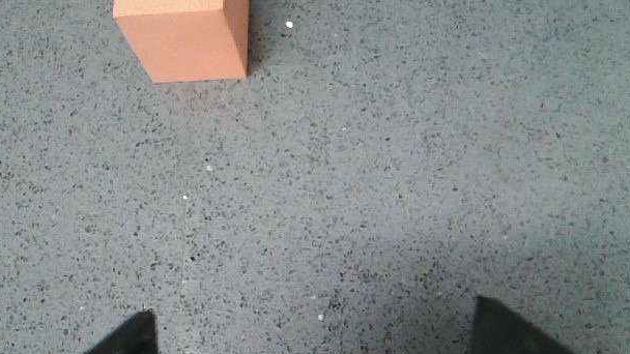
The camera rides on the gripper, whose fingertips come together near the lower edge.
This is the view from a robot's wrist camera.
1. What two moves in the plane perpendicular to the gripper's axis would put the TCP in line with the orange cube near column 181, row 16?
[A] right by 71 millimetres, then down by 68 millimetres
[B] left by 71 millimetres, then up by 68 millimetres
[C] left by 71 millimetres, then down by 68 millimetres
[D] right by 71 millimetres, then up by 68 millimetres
B
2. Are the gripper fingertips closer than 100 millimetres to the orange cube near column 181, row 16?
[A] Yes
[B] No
B
